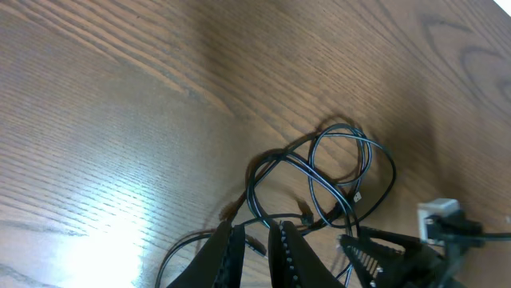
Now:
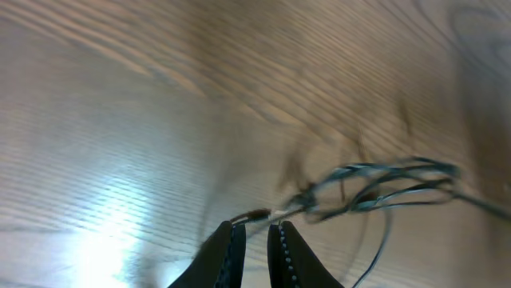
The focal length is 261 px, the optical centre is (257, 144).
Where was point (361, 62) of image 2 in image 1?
[378, 93]
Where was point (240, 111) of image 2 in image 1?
[264, 132]
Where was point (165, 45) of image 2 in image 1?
[201, 66]
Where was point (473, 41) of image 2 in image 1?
[482, 79]
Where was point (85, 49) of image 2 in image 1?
[129, 65]
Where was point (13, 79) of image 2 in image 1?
[62, 89]
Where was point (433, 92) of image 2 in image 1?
[442, 125]
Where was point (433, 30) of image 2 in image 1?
[445, 68]
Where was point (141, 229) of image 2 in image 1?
[162, 238]
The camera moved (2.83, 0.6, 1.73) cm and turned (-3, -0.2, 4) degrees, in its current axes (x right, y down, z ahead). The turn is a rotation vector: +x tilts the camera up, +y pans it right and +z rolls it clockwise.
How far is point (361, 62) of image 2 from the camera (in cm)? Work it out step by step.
In image 1: (378, 93)
Lens distortion: small
With the camera's turn undone = (378, 93) rotated by (3, 0.2, -4) degrees = (376, 70)
Disparity in x = 376 - 361 = 15 px
Pixels from centre = 376 - 257 = 119 px
Depth = (focal length * move right - pixels from centre * move ahead) / disparity = (261 * 2.83 - 119 * 1.73) / 15 = (738.63 - 205.87) / 15 = 532.76 / 15 = 35.5 cm
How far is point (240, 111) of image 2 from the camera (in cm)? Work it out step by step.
In image 1: (264, 132)
Lens distortion: small
With the camera's turn undone = (264, 132) rotated by (3, 0.2, -4) degrees = (264, 118)
Disparity in x = 264 - 240 = 24 px
Pixels from centre = 264 - 257 = 7 px
Depth = (focal length * move right - pixels from centre * move ahead) / disparity = (261 * 2.83 - 7 * 1.73) / 24 = (738.63 - 12.11) / 24 = 726.52 / 24 = 30.3 cm
